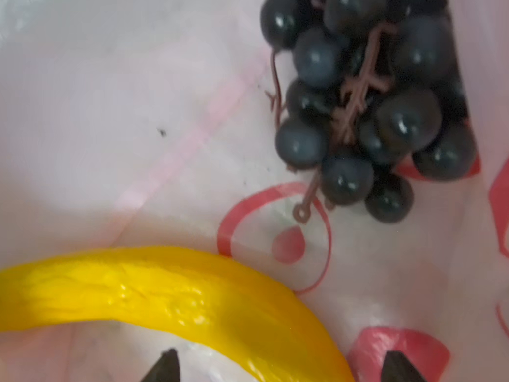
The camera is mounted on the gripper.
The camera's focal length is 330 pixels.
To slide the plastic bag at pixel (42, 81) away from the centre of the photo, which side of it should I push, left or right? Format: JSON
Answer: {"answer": "right"}
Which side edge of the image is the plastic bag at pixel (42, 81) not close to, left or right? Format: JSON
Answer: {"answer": "right"}
